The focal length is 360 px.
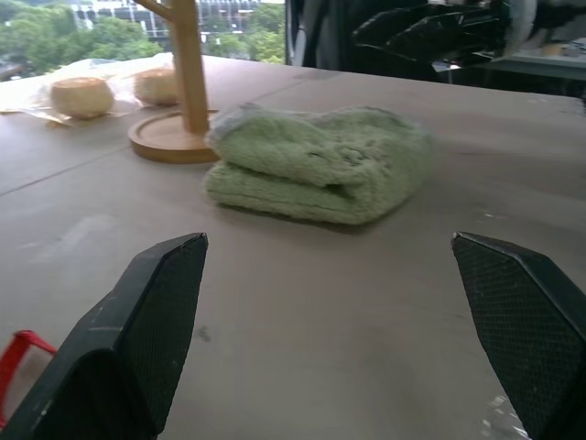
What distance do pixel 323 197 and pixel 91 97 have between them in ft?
1.099

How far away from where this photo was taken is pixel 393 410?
13.1 centimetres

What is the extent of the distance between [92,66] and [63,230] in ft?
1.207

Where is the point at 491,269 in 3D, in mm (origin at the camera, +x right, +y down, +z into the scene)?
(46, 11, 83)

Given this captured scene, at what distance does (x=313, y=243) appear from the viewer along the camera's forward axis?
22.7 centimetres

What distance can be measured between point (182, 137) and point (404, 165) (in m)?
0.218

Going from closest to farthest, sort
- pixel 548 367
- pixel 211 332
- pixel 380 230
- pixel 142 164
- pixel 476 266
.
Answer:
pixel 548 367 < pixel 476 266 < pixel 211 332 < pixel 380 230 < pixel 142 164

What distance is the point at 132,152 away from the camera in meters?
0.357

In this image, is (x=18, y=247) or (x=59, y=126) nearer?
(x=18, y=247)

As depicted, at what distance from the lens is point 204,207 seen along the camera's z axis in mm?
263

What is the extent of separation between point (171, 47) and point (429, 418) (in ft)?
1.141

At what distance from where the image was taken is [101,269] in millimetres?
207

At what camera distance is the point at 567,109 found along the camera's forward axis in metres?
0.486

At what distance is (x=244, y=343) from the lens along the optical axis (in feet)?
0.530

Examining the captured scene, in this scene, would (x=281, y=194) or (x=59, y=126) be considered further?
(x=59, y=126)

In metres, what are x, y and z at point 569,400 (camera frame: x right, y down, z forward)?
(0.047, 0.031, 0.061)

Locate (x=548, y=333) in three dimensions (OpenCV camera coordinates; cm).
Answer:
(4.5, 2.0, 6.4)

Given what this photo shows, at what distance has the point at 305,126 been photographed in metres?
0.260

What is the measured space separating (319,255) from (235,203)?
0.255 ft

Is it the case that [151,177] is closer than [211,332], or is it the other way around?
[211,332]

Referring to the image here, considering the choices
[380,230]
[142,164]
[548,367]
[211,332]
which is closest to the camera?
[548,367]

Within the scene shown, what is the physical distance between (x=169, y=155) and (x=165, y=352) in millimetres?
287

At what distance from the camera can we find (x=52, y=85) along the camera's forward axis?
1.321 ft
